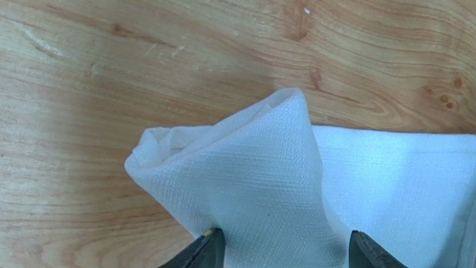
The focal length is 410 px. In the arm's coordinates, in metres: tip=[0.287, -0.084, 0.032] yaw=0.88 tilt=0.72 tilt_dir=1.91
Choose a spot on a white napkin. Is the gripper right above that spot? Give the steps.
White napkin: pixel (266, 176)
Going straight down, the gripper lands at: (282, 238)
Offset right in the image: about -0.007 m
Offset up in the image: about 0.024 m
Image right, in the arm's axes = (cos(yaw), sin(yaw)) = (cos(0.88), sin(0.88)) = (0.637, 0.771)
Image up, in the arm's axes = (-sin(yaw), cos(yaw)) = (-0.771, 0.637)
Move = offset right * image right + offset up * image up = -0.007 * (0.637, 0.771) + 0.024 * (-0.771, 0.637) = (-0.023, 0.010) m
New position = tip + move = (0.287, -0.084) + (-0.023, 0.010) = (0.264, -0.074) m
Distance to move = sqrt((-0.023)^2 + 0.010^2) = 0.025 m
Lined up (within 0.02 m)? 0.025 >= 0.02, so no
